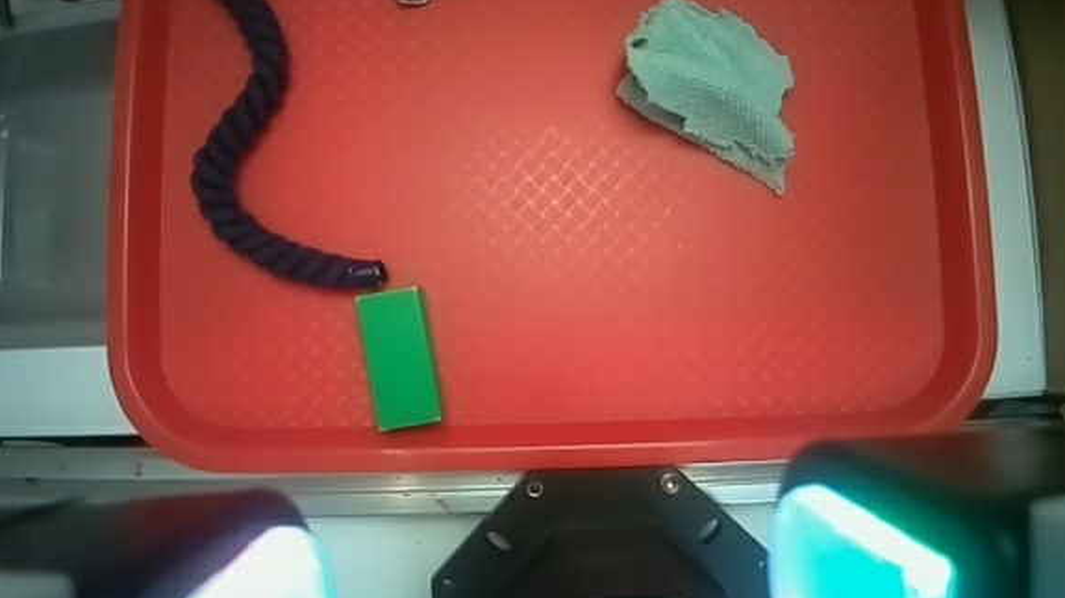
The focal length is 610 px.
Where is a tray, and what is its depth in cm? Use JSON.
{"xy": [884, 400], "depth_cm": 28.7}
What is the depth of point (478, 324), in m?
0.283
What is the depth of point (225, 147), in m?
0.275
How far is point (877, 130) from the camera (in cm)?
29.3
